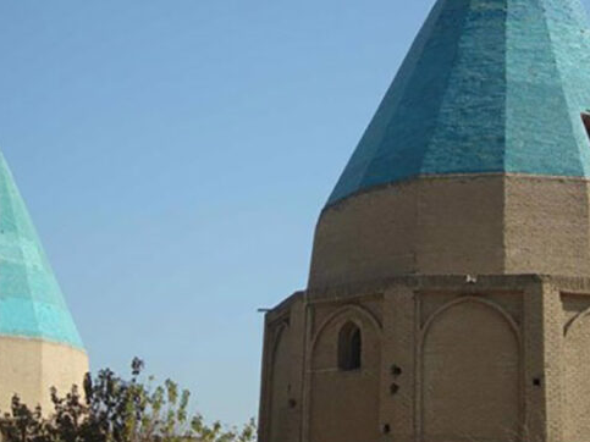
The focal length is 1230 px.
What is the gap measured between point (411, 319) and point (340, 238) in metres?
2.59

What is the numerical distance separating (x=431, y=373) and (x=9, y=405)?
1507 cm

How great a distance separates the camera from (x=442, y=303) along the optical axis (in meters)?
18.3

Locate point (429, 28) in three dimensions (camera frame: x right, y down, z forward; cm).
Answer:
(236, -338, 2151)

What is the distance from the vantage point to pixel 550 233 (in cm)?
1853

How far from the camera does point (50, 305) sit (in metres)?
32.2

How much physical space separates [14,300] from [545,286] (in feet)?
55.9

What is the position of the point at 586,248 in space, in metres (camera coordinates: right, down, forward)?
(4.39, 0.41, 18.51)

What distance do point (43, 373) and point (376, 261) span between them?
14009 mm

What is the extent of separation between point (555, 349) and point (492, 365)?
36.5 inches

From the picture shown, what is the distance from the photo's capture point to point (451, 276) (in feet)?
59.8

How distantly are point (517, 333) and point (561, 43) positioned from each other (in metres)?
5.34

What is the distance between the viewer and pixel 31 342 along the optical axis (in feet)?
101

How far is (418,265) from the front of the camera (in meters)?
18.8

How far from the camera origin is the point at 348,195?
20.4 metres

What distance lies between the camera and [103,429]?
800 inches

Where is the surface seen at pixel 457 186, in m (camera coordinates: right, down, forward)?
(2.50, -0.54, 18.90)

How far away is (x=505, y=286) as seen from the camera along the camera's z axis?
59.1 feet
